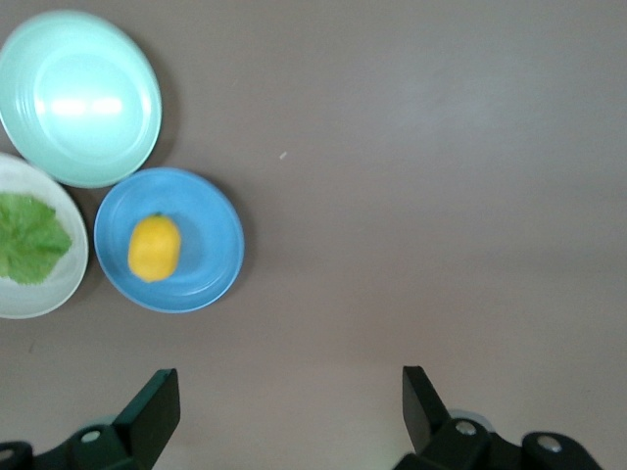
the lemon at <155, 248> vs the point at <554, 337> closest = the lemon at <155, 248>
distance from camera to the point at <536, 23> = 45.6 centimetres
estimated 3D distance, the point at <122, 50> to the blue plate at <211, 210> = 21.4 centimetres
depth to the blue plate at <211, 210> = 50.3 centimetres
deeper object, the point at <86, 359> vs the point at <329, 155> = the point at <86, 359>
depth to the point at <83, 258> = 50.8 centimetres
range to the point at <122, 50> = 44.4 centimetres
